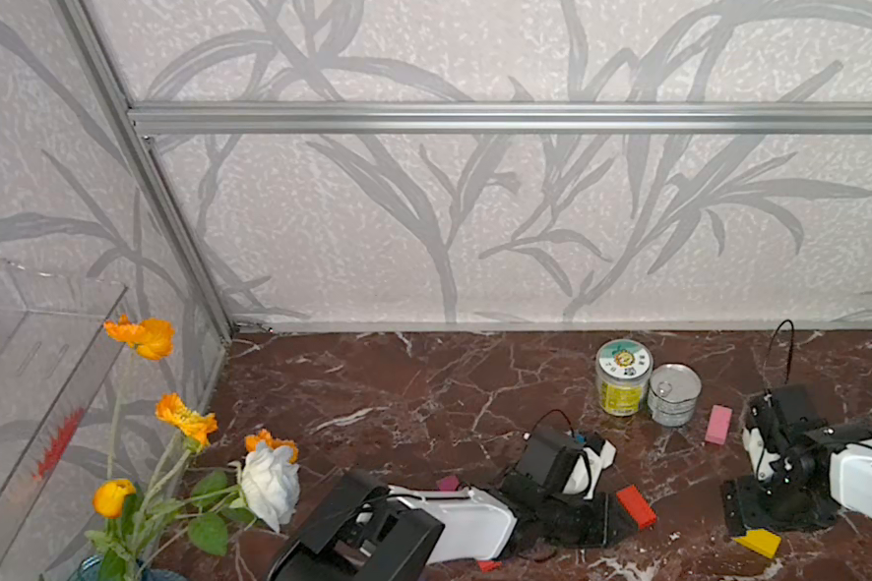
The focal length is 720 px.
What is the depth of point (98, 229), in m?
0.937
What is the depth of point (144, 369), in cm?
104.5
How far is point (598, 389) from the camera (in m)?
1.109
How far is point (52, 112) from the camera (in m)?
0.848
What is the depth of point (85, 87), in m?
0.897
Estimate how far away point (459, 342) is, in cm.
121.5
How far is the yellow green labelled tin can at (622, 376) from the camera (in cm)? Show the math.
Actual size ~ 12.6 cm
Edge pixels: (622, 335), (622, 418)
Size in the image = 418 - 335 = 83 px
Distance from the camera = focal length * actual size / size in the image = 720 * 12.6 / 83 = 109.3 cm
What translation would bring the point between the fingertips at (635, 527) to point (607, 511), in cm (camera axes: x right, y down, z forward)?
-4.5, -3.6, -9.2
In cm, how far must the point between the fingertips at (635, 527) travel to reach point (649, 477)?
11.1
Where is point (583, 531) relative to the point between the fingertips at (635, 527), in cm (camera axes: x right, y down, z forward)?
-7.4, -1.2, -8.7
